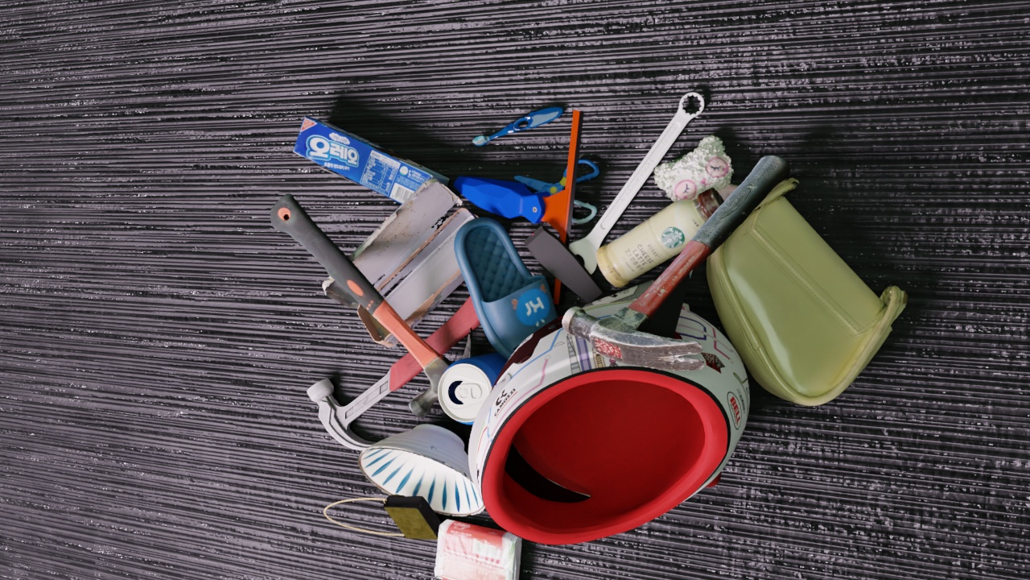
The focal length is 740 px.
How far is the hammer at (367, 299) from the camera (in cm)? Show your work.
Opposite edges: (283, 195), (436, 400)
True size across the line of sight ≈ 33.2 cm
Size in the image = √((436 − 283)² + (400 − 195)²) = 256 px
Distance from the camera = focal length × true size / size in the image = 740 × 33.2 / 256 = 96.0 cm
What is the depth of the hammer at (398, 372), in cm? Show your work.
Opposite edges: (318, 413), (479, 325)
True size across the line of sight ≈ 25.6 cm
Size in the image = √((479 − 318)² + (413 − 325)²) = 183 px
Distance from the camera = focal length × true size / size in the image = 740 × 25.6 / 183 = 103.5 cm
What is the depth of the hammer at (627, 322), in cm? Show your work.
Opposite edges: (570, 334), (786, 163)
True size across the line of sight ≈ 28.7 cm
Size in the image = √((786 − 570)² + (334 − 163)²) = 275 px
Distance from the camera = focal length × true size / size in the image = 740 × 28.7 / 275 = 77.2 cm
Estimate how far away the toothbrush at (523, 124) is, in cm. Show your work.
Opposite edges: (472, 141), (563, 108)
True size across the line of sight ≈ 13.0 cm
Size in the image = √((563 − 472)² + (141 − 108)²) = 97 px
Distance from the camera = focal length × true size / size in the image = 740 × 13.0 / 97 = 99.2 cm
